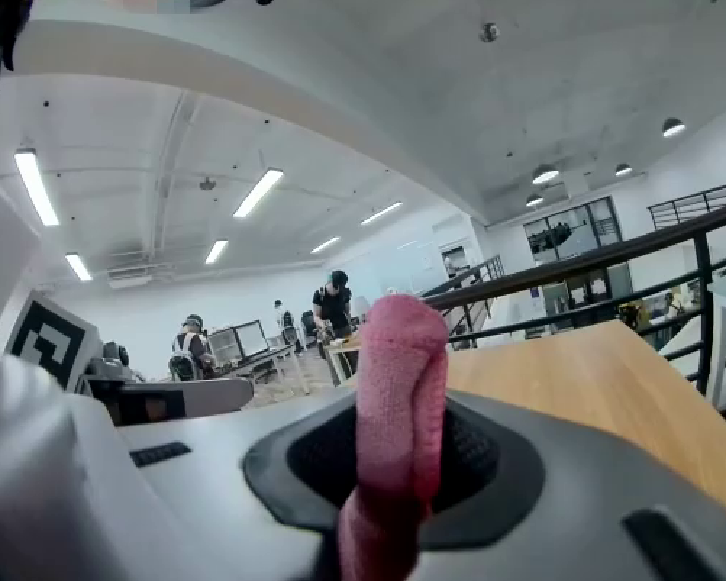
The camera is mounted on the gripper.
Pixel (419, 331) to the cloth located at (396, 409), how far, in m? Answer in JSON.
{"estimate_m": 0.03}
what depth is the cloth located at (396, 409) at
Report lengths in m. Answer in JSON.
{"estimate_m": 0.08}
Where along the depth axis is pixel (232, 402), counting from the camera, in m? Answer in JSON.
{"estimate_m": 0.17}
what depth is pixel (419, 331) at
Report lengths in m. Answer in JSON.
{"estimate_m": 0.08}
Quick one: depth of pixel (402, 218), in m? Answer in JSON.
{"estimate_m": 5.71}
